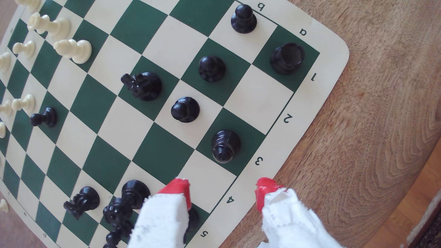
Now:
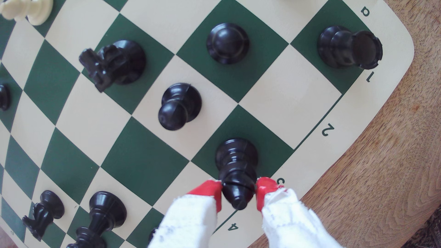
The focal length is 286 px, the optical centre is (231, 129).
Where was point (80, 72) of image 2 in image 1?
[117, 95]
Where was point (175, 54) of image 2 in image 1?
[180, 79]
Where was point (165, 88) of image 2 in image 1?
[175, 101]
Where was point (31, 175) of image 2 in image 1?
[72, 176]
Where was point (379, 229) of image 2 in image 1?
[355, 201]
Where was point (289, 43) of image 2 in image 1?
[251, 64]
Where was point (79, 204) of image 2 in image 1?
[113, 194]
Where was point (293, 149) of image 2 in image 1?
[264, 135]
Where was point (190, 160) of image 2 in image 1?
[195, 149]
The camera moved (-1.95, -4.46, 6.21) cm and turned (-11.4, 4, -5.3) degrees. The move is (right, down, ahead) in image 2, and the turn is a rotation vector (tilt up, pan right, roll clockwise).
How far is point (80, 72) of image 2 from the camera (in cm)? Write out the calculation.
Match in image 1: (117, 95)
Lens distortion: too large to triangulate
Depth ~ 12.5 cm
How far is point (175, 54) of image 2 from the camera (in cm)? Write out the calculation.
Match in image 1: (180, 79)
Lens distortion: small
Without the rotation = (180, 79) rotated by (11.4, -4, 5.3) degrees = (163, 10)
Disparity in y = 10 - 54 = -44 px
Pixels from centre = 10 - 129 = -119 px
Depth = (focal length * move down - pixels from centre * move ahead) / disparity = (286 * (-4.46) - (-119) * 6.21) / (-44) = (-1275.56 - (-738.99)) / (-44) = -536.57 / (-44) = 12.2 cm
